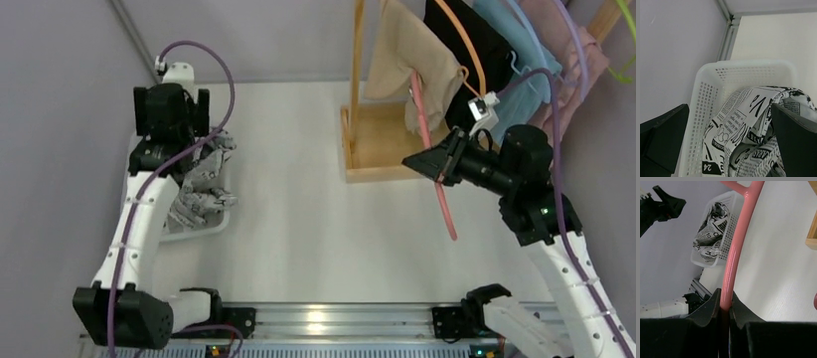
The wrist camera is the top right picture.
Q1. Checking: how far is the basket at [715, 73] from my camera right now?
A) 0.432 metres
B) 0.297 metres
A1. A) 0.432 metres

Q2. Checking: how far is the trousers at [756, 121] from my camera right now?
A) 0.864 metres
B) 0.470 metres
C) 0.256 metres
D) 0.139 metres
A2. C) 0.256 metres

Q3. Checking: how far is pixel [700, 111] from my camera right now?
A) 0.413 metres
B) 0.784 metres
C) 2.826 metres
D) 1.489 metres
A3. A) 0.413 metres

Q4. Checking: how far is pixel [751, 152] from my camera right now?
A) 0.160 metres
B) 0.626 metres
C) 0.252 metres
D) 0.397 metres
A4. C) 0.252 metres

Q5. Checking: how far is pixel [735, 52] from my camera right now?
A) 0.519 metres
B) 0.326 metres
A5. A) 0.519 metres

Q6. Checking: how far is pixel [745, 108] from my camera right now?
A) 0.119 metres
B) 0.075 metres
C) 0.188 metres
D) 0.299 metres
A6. D) 0.299 metres

